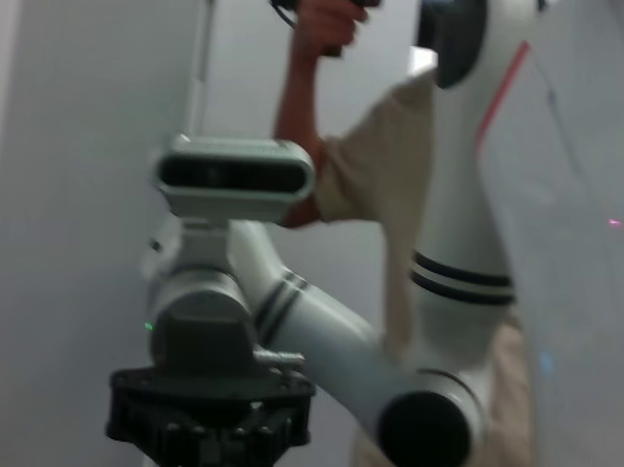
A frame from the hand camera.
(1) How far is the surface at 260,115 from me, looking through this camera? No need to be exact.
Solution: About 1.4 m.
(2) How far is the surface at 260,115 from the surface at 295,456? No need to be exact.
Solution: About 0.6 m apart.
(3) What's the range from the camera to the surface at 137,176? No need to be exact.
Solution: Close to 1.4 m.
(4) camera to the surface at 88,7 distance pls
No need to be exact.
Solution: The surface at 88,7 sits about 1.4 m away.
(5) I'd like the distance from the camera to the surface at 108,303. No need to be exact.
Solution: It's roughly 1.3 m from the lens.
